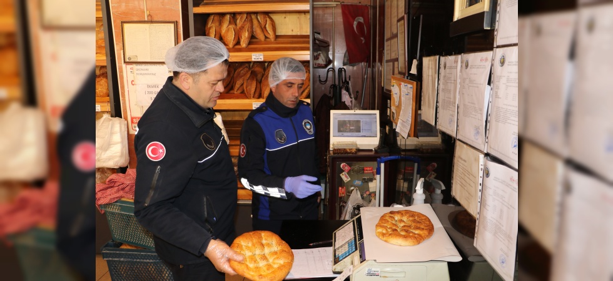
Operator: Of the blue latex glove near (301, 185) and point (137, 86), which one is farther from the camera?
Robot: point (137, 86)
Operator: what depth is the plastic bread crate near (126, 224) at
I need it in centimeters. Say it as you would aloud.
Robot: two hundred seventy centimetres
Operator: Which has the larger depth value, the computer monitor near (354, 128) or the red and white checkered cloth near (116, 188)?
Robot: the computer monitor
